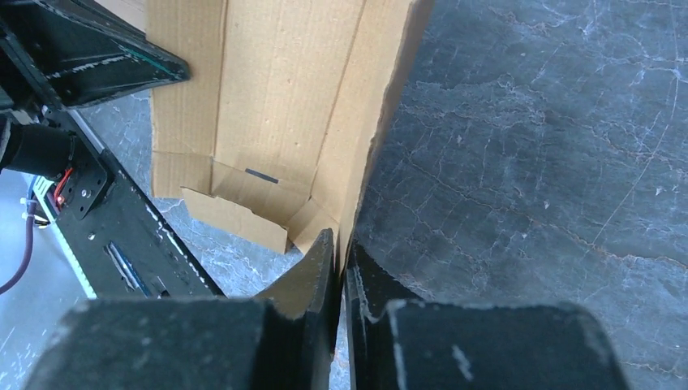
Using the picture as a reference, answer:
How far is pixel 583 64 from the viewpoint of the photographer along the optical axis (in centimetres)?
23.1

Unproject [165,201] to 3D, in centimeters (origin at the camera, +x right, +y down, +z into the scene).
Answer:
(-18.8, 0.6, 37.2)

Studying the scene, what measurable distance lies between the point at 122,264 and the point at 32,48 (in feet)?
0.800

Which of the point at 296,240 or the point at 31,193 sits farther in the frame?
the point at 31,193

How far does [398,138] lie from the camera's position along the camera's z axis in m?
0.276

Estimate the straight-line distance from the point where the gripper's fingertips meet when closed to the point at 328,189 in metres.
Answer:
0.119

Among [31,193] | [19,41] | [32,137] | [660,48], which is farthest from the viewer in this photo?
[31,193]

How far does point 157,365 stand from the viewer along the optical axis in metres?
0.030

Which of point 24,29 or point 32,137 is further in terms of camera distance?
point 32,137

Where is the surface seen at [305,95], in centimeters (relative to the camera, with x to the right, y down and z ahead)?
(-2.5, -7.0, 24.3)

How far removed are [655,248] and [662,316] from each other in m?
0.037

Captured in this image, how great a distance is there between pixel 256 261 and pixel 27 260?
1.212 feet

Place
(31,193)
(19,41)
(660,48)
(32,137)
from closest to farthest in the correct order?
(19,41) → (660,48) → (32,137) → (31,193)

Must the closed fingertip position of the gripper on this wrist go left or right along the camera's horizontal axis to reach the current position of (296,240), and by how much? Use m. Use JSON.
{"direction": "left", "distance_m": 0.035}

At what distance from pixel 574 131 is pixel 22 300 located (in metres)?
0.625

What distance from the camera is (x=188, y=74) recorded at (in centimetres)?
24.6

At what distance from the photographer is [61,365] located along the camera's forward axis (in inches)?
1.20

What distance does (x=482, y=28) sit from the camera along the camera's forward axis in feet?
0.868

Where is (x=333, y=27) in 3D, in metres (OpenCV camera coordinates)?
(-0.005, -0.105, 0.217)

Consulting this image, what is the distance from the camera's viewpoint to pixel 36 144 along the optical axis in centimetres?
40.6

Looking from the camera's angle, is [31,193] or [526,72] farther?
[31,193]

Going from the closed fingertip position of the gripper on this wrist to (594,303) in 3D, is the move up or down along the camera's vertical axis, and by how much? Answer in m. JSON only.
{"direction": "down", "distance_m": 0.047}

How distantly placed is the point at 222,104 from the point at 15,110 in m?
0.120

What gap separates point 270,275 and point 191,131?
0.439ft

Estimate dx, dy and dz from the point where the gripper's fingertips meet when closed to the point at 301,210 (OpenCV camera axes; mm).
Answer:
(-31, -5, 131)

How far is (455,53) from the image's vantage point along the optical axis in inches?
10.62

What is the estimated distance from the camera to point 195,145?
28.0 centimetres
